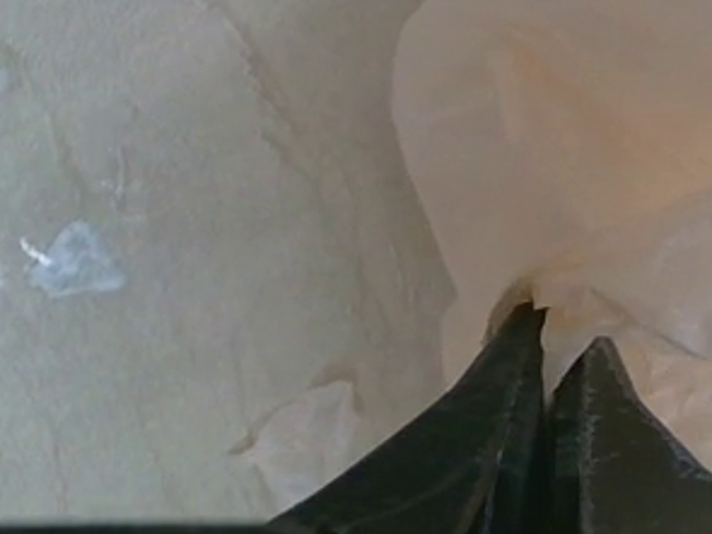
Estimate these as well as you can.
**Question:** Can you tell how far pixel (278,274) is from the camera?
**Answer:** About 250mm

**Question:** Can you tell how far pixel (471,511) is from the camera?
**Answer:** About 80mm

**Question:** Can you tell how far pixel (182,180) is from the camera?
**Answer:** About 234mm

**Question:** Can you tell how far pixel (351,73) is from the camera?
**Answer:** About 233mm

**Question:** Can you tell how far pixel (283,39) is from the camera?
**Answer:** About 225mm

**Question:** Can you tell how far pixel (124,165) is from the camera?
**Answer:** About 229mm

